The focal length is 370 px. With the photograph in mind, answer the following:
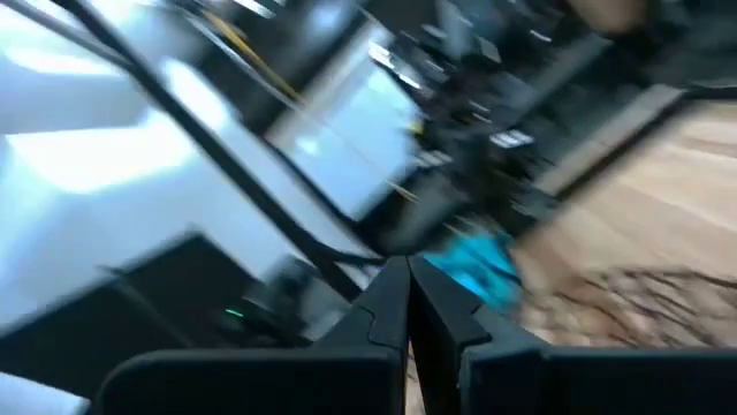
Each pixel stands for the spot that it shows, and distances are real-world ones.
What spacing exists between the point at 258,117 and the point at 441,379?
364.2cm

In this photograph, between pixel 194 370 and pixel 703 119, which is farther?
pixel 703 119

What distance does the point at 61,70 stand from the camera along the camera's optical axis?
2.410 metres

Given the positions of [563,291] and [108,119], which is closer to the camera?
[563,291]

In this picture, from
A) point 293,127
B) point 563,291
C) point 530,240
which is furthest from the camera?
point 293,127

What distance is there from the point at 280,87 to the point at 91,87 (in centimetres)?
140.6

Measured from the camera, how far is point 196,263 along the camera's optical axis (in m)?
2.704

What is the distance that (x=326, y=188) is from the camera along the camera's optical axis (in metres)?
3.618

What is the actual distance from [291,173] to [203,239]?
1014mm

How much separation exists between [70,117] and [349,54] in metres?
2.127

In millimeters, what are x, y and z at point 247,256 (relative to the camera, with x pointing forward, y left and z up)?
(3113, 1045, -394)

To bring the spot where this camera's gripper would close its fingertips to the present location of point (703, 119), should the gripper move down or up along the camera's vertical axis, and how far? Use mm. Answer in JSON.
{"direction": "up", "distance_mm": 166}

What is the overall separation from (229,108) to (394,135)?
1538 mm

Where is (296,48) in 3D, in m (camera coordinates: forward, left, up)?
(3.304, 0.673, 1.417)

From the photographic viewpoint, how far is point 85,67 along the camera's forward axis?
252.2 centimetres

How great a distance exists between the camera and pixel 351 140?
138.61 inches

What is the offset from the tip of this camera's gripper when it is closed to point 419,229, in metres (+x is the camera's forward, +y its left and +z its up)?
(1.116, -0.144, -0.050)

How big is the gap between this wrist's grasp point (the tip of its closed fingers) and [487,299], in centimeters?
51.9

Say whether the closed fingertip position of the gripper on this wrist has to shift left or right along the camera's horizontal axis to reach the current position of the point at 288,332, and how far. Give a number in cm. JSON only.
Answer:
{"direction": "left", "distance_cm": 21.8}

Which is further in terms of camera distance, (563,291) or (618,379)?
(563,291)

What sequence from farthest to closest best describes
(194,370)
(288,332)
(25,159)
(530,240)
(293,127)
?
(293,127) → (25,159) → (288,332) → (530,240) → (194,370)

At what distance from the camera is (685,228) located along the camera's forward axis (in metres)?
0.451

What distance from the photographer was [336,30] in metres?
3.243

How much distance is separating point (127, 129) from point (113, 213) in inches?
25.89

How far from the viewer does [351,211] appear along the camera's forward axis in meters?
3.671

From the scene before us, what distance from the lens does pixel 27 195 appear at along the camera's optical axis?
2.244m

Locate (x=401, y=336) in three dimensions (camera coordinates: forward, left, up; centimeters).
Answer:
(6.3, -0.5, -2.1)
